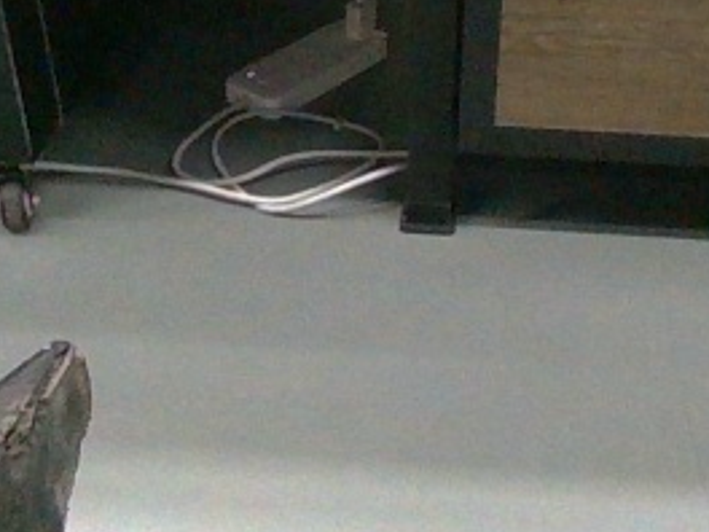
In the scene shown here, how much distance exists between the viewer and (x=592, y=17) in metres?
0.884

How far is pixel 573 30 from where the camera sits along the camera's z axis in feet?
2.930

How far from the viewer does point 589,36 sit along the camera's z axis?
2.933 feet

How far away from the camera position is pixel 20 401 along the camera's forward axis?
0.090m

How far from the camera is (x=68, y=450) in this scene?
0.326 ft

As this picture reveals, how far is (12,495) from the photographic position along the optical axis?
0.087 metres

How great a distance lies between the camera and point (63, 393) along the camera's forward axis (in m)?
0.096

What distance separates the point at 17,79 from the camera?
971 mm
